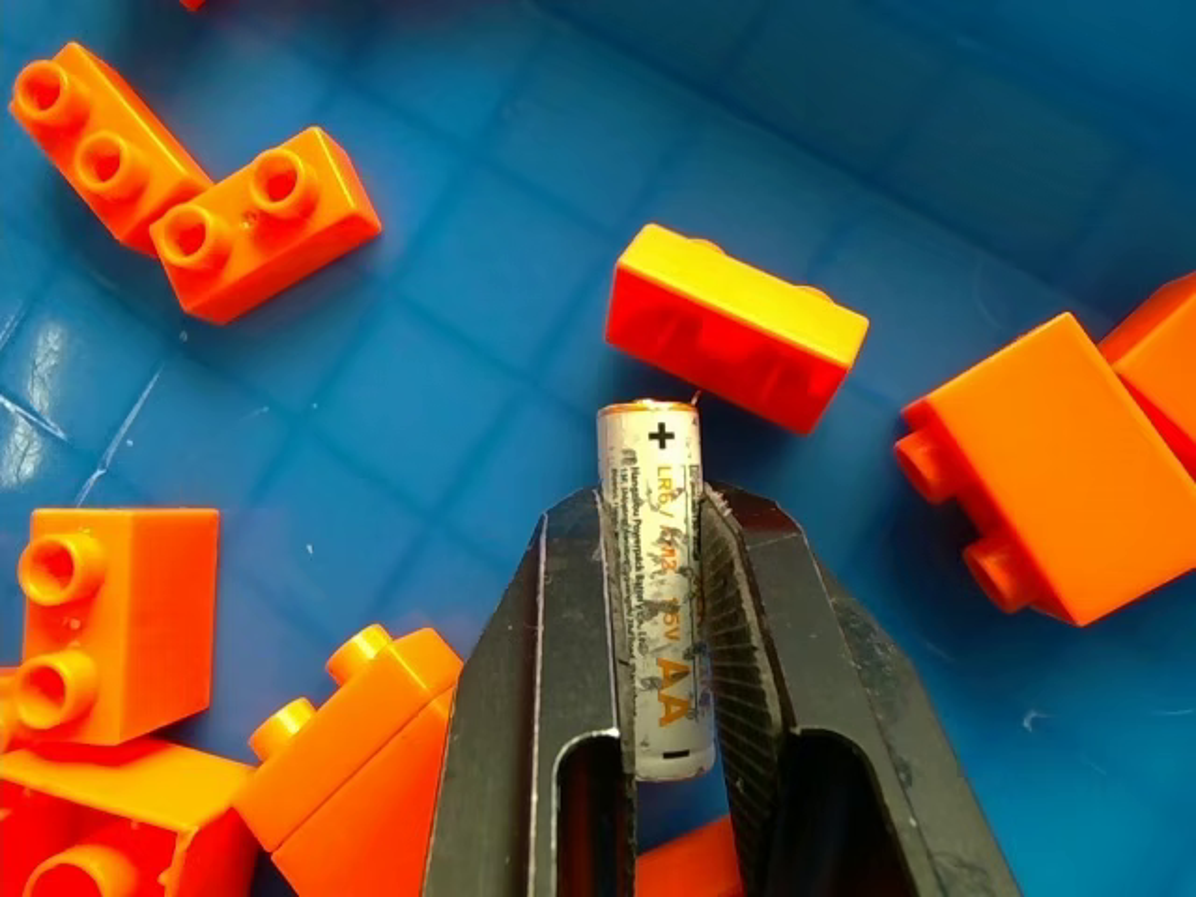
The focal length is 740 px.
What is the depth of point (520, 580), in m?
0.08
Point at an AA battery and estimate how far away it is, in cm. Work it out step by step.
Location: (651, 597)
Edges: (647, 400), (667, 780)
Span in the image = sqrt((667 - 647)^2 + (780 - 400)^2) = 381 px
Real span ≈ 4.6 cm
Depth = focal length * real span / span in the image = 740 * 4.6 / 381 = 8.9 cm
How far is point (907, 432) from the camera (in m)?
0.11
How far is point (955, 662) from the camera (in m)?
0.10
